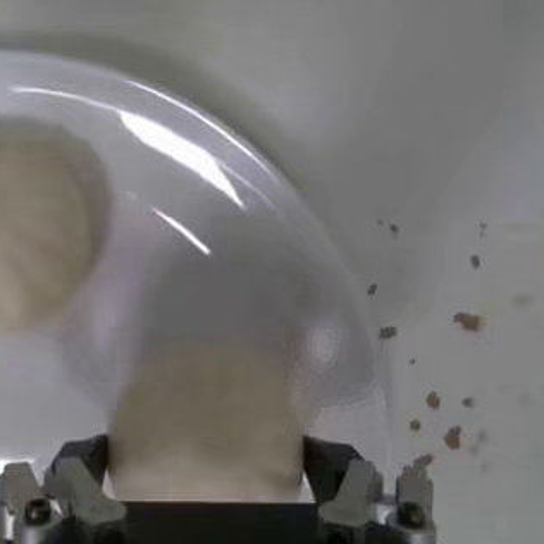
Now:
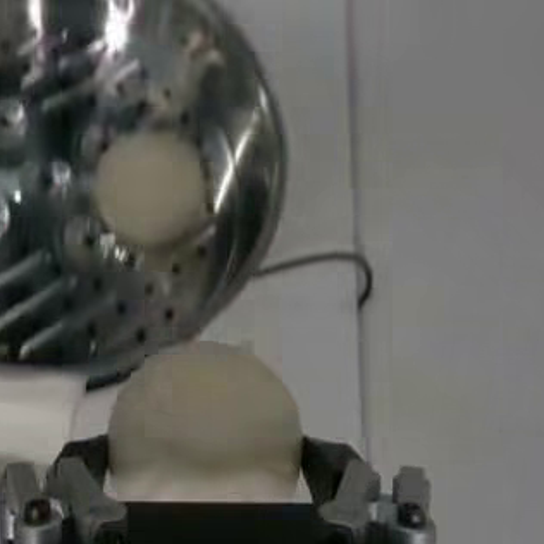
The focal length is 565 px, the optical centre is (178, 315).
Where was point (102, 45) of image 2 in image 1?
out of view
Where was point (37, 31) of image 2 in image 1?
out of view
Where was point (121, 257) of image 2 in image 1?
out of view
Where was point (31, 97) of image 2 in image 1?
out of view
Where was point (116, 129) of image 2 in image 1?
out of view
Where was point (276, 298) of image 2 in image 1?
out of view
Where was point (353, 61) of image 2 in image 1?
out of view
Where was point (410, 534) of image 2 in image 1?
on the gripper
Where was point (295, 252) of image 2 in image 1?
out of view
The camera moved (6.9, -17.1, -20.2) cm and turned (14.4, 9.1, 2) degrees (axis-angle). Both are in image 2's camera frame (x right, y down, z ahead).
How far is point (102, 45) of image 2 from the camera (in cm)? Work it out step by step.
In image 1: out of view, so can't triangulate
Estimated depth ≈ 42.4 cm
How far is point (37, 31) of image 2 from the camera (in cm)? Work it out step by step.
In image 1: out of view, so can't triangulate
Estimated depth ≈ 41.7 cm
